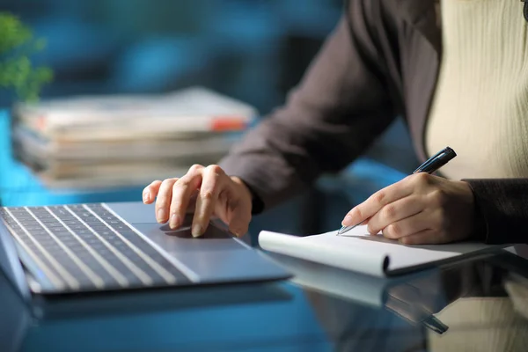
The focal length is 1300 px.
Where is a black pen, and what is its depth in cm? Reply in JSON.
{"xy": [421, 168], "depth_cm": 117.2}
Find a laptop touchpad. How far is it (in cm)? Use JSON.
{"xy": [187, 239], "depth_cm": 109.4}
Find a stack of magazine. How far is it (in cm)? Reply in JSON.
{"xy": [125, 136], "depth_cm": 172.6}
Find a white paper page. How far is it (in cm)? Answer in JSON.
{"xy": [364, 250], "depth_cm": 104.3}
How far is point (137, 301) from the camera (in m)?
0.954
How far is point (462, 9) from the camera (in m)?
1.361
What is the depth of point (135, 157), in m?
1.728
